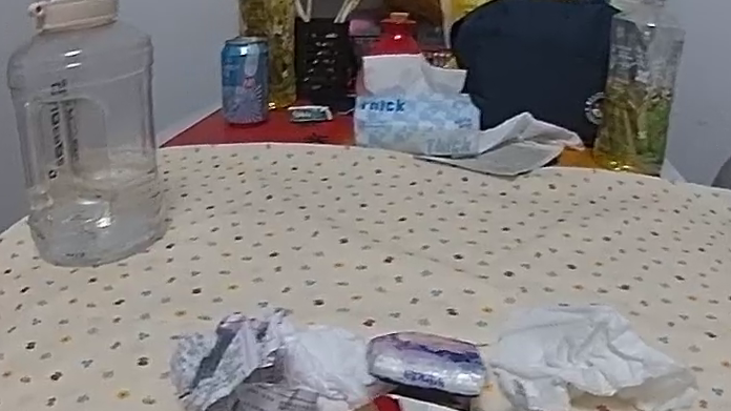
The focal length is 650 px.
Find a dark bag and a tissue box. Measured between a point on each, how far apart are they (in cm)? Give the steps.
Dark bag: pixel (533, 57), depth ≈ 76.2 cm
Tissue box: pixel (427, 123), depth ≈ 68.8 cm
Offset across the image ≈ 16.6 cm
Depth offset = 76.2 - 68.8 = 7.4 cm
Distance = √(offset across the image² + depth offset²) = √(16.6² + 7.4²) = 18.2 cm
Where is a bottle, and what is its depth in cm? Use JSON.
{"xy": [78, 81], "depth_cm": 38.5}
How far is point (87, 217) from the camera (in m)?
0.434
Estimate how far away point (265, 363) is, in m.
0.275
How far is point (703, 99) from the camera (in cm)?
109.7
